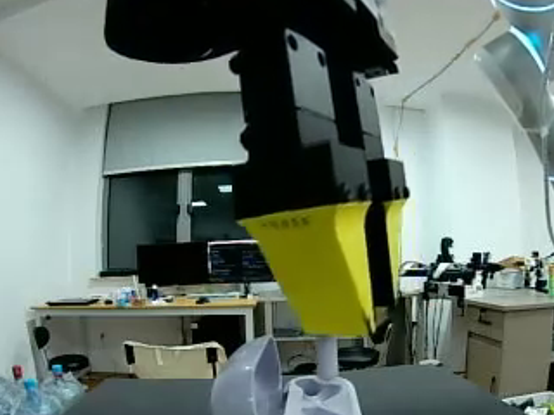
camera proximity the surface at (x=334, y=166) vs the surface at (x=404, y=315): The surface at (x=334, y=166)
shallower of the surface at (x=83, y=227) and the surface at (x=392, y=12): The surface at (x=392, y=12)
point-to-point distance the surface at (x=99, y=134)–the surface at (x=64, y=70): 0.91 m
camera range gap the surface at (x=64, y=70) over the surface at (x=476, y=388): 1.85 m
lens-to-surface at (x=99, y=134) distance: 3.16 m
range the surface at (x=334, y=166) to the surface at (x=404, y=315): 2.73 m
